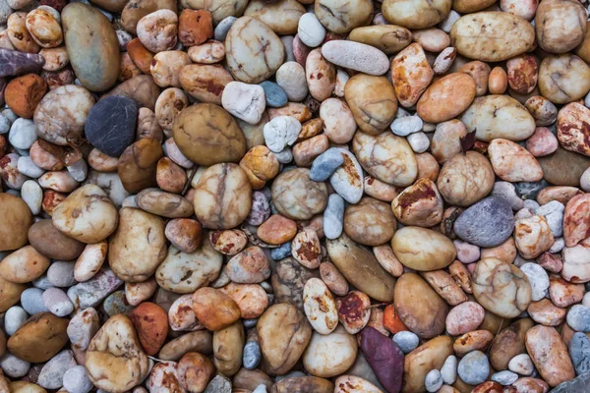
- Do you know how wide the white pebble @ (x=244, y=101) is?
- 2.5 cm.
- depth of the tan pebble @ (x=549, y=355)
- 52.1 cm.
- width of the dark grey stone @ (x=112, y=125)?
- 3.3 cm.
- How wide does the blue grey stone @ (x=486, y=222) measure?
- 3.1 cm.
- Work out how far the tan pebble @ (x=549, y=355) is from the blue grey stone @ (x=486, y=222).
- 9.4 cm.
